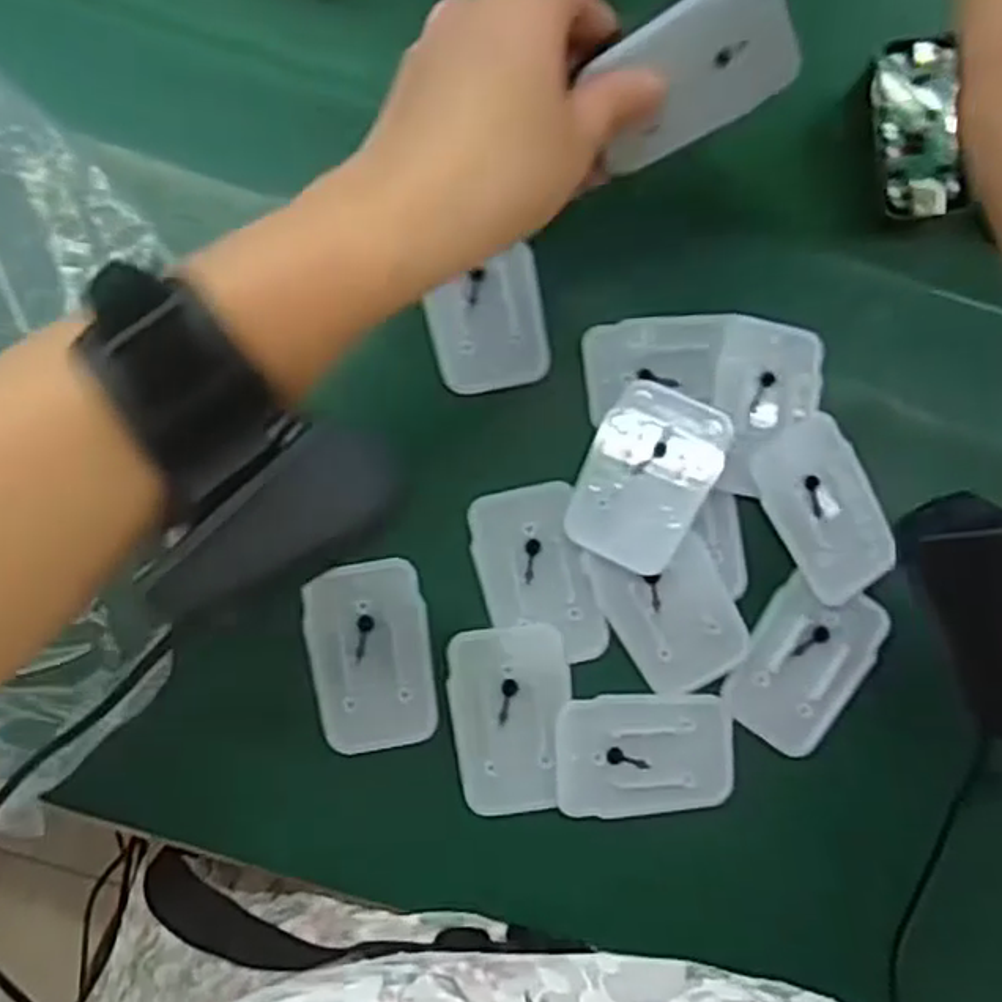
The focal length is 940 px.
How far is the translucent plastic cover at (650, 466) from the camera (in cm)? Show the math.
Endpoints: (685, 395), (607, 561)
Real size ≈ 7.1 cm
Size in the image = √((685 − 607)² + (561 − 395)²) = 183 px
Depth = focal length × real size ÷ size in the image = 940 × 7.1 ÷ 183 = 36.5 cm
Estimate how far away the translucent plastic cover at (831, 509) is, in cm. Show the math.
Endpoints: (780, 429), (868, 588)
Real size ≈ 7.3 cm
Size in the image = √((868 − 780)² + (588 − 429)²) = 182 px
Depth = focal length × real size ÷ size in the image = 940 × 7.3 ÷ 182 = 37.7 cm
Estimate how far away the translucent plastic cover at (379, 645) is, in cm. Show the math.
Endpoints: (357, 562), (388, 751)
Real size ≈ 7.3 cm
Size in the image = √((388 − 357)² + (751 − 562)²) = 192 px
Depth = focal length × real size ÷ size in the image = 940 × 7.3 ÷ 192 = 35.7 cm
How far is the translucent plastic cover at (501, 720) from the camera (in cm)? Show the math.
Endpoints: (501, 628), (524, 814)
Real size ≈ 7.1 cm
Size in the image = √((524 − 501)² + (814 − 628)²) = 187 px
Depth = focal length × real size ÷ size in the image = 940 × 7.1 ÷ 187 = 35.7 cm
